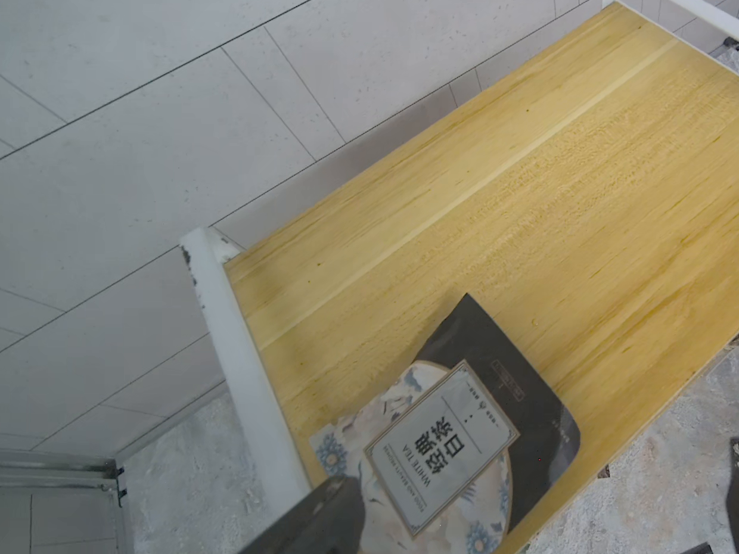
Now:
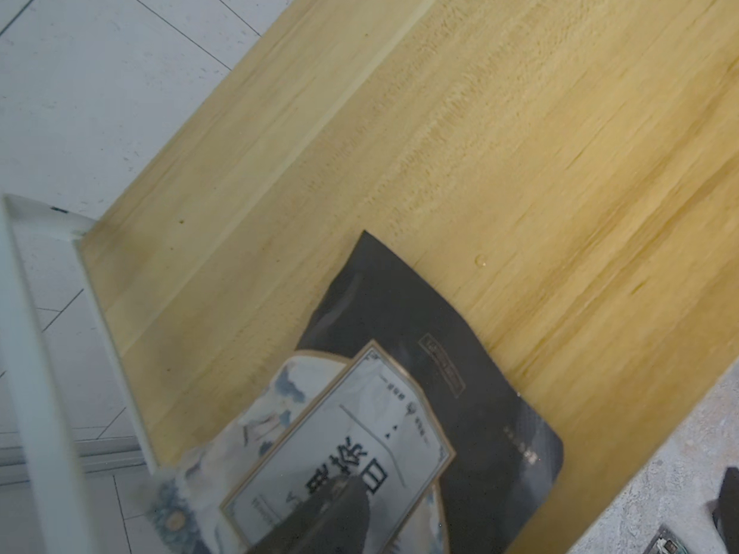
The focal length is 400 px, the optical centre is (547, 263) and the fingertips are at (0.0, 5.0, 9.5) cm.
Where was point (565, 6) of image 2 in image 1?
[595, 186]
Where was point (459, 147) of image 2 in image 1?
[525, 253]
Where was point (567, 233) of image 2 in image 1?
[585, 312]
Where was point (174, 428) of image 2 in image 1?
[304, 403]
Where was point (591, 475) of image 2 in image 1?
[593, 451]
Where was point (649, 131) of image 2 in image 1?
[637, 266]
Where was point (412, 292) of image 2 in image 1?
[492, 334]
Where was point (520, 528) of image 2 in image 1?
[557, 478]
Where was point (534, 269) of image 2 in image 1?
[568, 331]
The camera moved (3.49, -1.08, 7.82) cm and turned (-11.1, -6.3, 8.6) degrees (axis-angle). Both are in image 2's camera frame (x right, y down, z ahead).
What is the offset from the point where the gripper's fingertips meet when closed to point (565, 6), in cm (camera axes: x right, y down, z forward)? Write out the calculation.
Match in image 1: (595, 186)
Lens distortion: small, but non-square pixels can throw off triangulation
Depth: about 12.6 cm
Right of the camera: about 0.6 cm
Down from the camera: about -7.6 cm
From the fingertips = (right, down, depth) - fingertips = (0.6, -7.6, 12.6) - (0.0, 5.0, 9.5) = (0.6, -12.6, 3.1) cm
Between the fingers? no
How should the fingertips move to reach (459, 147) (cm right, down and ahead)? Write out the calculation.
Match in image 1: (525, 253)
Lens distortion: small
Without the rotation = (525, 253) rotated by (11.1, 6.3, -8.6) degrees = (562, 174)
Parallax in x = 562 - 459 = 103 px
Pixels from centre = 562 - 547 = 15 px
Depth = (focal length * move right - pixels from centre * move ahead) / parallax = (400 * 3.49 - 15 * 7.82) / 103 = (1396 - 117.3) / 103 = 1278.7 / 103 = 12.4 cm
Right of the camera: about -2.7 cm
Down from the camera: about -3.4 cm
From the fingertips = (right, down, depth) - fingertips = (-2.7, -3.4, 12.4) - (0.0, 5.0, 9.5) = (-2.7, -8.4, 2.9) cm
Between the fingers? no
